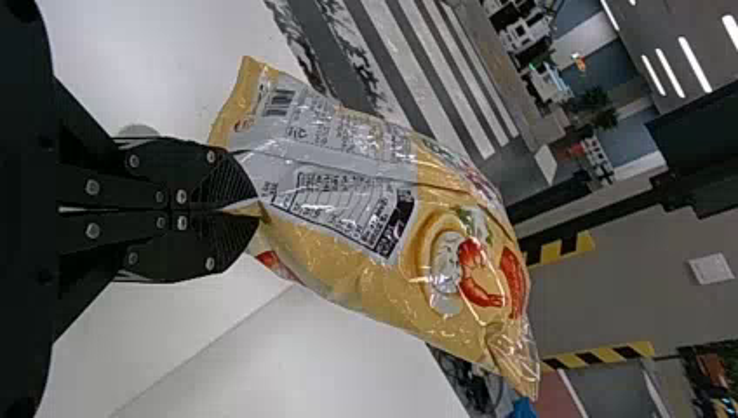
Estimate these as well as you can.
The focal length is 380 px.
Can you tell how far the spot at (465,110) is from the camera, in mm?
Approximately 4087 mm.

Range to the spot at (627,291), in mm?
Approximately 1872 mm.

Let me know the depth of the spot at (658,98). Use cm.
Approximately 1068.2 cm.

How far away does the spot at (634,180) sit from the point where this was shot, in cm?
Approximately 229.0 cm.

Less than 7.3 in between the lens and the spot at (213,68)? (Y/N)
N.

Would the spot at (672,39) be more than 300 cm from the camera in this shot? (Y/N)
Y.

